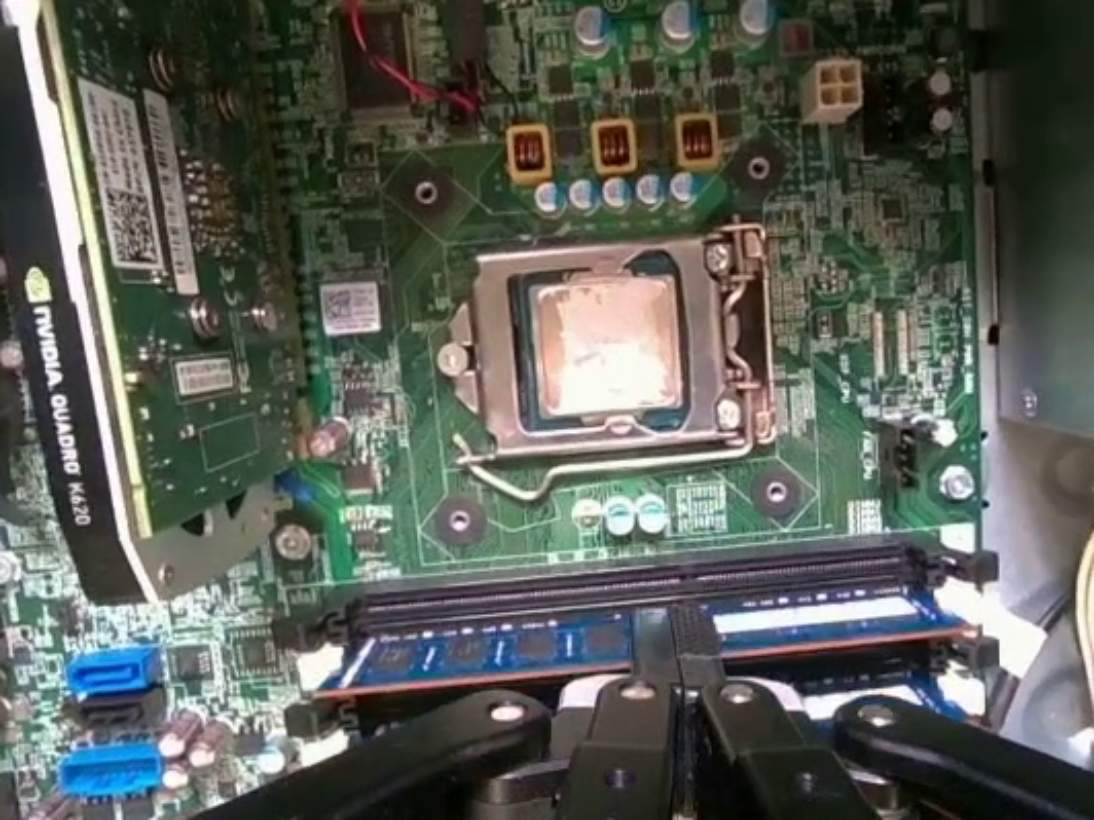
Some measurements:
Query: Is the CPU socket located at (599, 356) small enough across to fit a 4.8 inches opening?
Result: Yes
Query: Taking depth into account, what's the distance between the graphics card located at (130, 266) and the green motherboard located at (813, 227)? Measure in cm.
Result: 13.6
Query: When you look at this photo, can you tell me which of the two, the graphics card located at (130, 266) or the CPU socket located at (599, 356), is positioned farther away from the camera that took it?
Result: CPU socket
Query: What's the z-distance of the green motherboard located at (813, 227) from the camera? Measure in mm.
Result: 185
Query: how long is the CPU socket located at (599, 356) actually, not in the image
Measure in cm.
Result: 7.3
